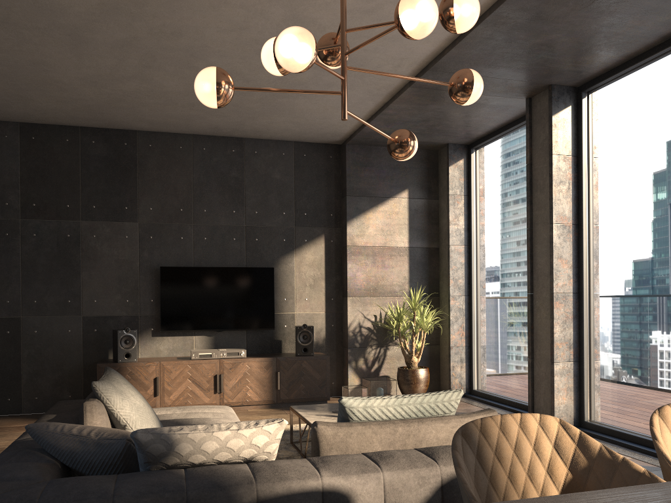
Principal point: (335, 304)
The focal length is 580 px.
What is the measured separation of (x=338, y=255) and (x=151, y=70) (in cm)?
304

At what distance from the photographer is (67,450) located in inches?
81.7

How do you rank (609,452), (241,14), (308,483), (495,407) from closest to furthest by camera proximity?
1. (609,452)
2. (308,483)
3. (241,14)
4. (495,407)

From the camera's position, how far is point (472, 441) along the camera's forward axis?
148 cm

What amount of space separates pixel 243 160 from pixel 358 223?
153 cm

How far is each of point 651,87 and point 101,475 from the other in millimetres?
4524

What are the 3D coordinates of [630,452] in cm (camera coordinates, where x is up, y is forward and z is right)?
(-110, 430, 219)

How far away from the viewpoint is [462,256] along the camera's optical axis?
22.6ft

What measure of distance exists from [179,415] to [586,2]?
3.74 metres

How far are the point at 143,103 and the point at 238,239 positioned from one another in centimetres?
178

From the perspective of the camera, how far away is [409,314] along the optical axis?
6830 mm

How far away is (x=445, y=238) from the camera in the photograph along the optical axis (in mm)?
6982

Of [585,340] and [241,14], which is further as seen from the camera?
[585,340]

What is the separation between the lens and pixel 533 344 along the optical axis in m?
5.33

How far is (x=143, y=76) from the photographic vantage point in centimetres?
486

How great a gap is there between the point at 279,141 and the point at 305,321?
2149 millimetres

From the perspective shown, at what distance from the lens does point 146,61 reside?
4.57 m

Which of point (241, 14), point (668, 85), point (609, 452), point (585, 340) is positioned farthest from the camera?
point (585, 340)

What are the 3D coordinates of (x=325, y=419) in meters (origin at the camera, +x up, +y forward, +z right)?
(-0.81, 4.06, -0.07)

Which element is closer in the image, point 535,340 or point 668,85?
point 668,85

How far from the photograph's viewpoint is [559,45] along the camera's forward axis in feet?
13.9

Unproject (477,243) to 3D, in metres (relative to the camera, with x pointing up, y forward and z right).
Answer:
(0.72, 6.80, 1.67)

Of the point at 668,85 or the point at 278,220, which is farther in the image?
the point at 278,220
